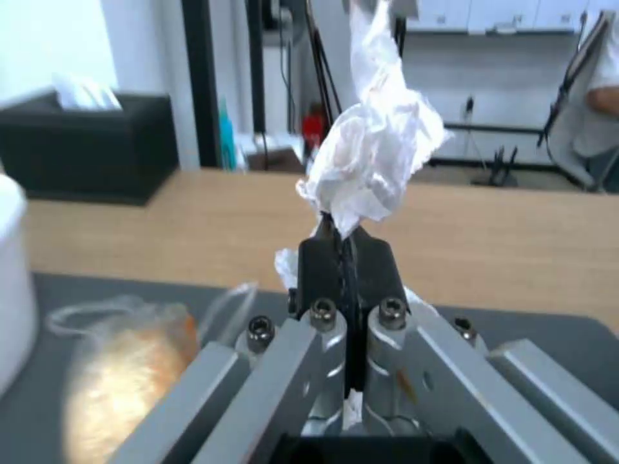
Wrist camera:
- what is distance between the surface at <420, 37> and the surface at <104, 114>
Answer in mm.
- 2569 millimetres
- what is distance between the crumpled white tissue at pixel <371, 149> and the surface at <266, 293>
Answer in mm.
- 220 millimetres
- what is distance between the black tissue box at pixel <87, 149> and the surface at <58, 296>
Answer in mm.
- 189 millimetres
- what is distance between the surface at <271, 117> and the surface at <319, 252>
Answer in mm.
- 1623 millimetres
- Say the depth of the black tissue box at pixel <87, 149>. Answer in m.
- 0.425 metres
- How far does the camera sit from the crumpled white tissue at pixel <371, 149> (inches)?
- 4.6 inches
